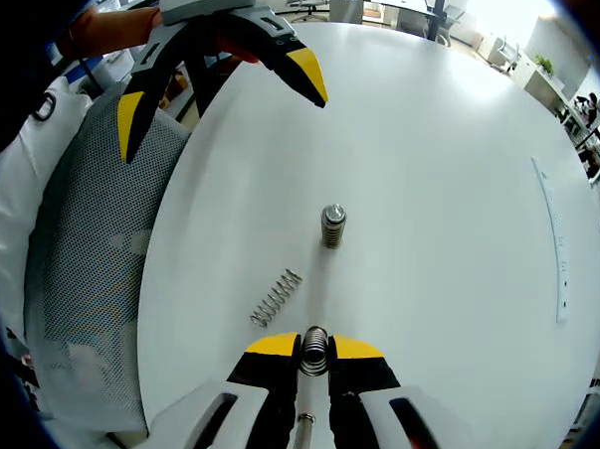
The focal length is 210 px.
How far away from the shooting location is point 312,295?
16.3 cm

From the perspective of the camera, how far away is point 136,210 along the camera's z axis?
0.206 metres

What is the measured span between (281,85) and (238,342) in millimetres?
326

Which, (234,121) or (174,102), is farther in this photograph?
(174,102)

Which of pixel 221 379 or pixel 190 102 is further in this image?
pixel 190 102

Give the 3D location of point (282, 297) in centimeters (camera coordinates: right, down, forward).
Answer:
(-1.5, 5.9, 16.4)

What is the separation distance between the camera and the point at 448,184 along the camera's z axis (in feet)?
0.608

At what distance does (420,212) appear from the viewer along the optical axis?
0.584ft

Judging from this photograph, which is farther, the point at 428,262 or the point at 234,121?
the point at 234,121

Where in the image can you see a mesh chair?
(82, 280)

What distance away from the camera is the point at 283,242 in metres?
0.181

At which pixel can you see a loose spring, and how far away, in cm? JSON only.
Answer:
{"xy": [277, 298], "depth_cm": 16.5}

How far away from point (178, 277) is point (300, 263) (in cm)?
12.3

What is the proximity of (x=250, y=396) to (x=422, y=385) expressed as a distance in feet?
0.554

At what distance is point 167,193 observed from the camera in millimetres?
216

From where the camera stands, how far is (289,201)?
7.65 inches

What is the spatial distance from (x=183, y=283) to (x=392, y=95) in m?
0.348

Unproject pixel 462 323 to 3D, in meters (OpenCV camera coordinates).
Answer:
(0.150, 0.090, 0.137)

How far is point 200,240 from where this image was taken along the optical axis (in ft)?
0.625
